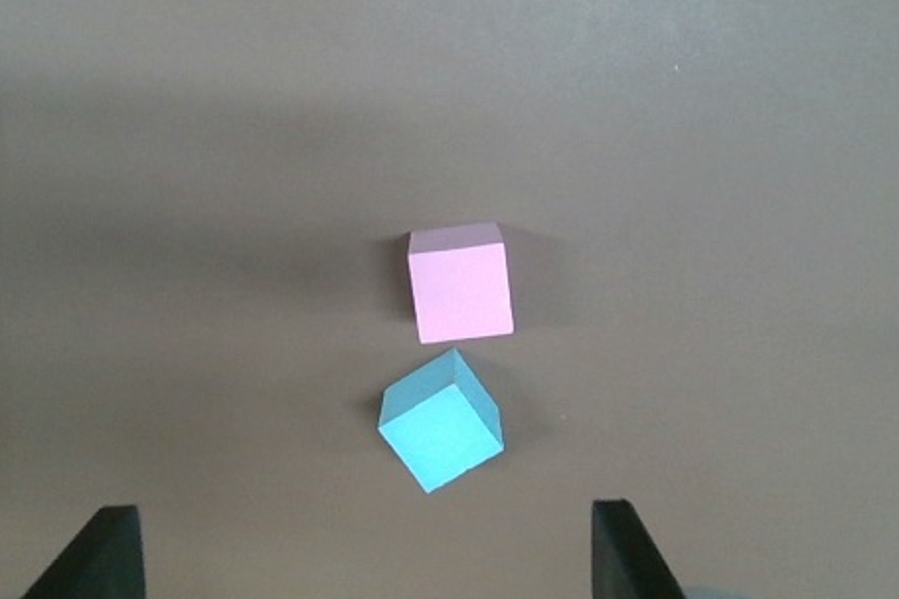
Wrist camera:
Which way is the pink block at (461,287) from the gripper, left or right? It's right for the pink block at (461,287).
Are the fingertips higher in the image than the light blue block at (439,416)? No.
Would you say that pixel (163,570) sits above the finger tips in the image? No.
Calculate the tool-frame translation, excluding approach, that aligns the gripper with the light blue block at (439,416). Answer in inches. Shift 1.1 inches to the right and 3.9 inches down.
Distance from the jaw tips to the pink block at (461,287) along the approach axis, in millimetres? 310 millimetres.
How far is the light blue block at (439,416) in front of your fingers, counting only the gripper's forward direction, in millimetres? Around 327 millimetres forward.
